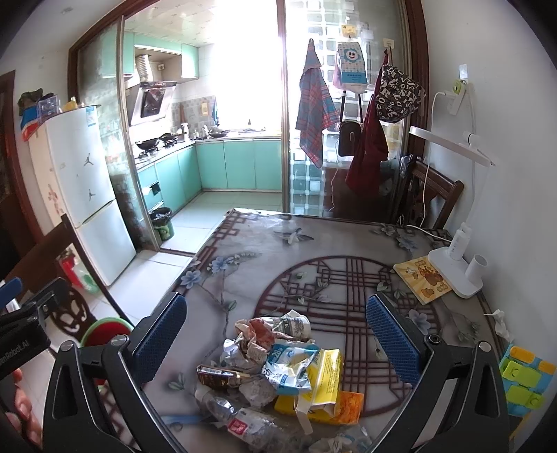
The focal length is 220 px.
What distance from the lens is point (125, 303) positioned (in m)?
1.261

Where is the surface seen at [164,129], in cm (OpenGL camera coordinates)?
(-168.9, 146.3, -264.3)

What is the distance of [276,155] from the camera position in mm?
2598

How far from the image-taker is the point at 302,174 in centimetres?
125.4

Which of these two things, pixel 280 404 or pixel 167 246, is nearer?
pixel 280 404

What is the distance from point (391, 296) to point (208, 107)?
11.261 ft

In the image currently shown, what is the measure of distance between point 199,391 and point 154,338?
306 mm

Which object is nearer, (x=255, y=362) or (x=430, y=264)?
(x=255, y=362)

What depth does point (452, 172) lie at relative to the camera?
2.096 ft

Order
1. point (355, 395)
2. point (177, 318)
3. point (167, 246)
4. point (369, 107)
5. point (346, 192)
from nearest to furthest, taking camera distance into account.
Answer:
point (177, 318) → point (355, 395) → point (369, 107) → point (346, 192) → point (167, 246)

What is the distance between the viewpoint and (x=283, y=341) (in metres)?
0.317

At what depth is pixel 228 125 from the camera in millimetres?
2940

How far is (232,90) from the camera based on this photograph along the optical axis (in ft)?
8.801

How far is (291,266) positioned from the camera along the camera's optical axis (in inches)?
22.33

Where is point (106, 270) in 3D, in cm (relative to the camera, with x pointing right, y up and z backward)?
(-145.5, -37.2, -135.8)

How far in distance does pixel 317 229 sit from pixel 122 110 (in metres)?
1.679

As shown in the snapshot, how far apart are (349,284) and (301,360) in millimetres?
277

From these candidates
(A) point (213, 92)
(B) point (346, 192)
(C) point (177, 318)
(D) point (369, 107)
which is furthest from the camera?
(A) point (213, 92)

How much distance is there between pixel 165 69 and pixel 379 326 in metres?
3.531

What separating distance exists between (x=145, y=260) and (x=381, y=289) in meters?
1.950

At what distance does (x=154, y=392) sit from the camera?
25.6cm

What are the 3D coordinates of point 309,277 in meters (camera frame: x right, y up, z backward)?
(0.079, -0.128, -0.530)

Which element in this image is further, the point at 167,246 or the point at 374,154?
the point at 167,246
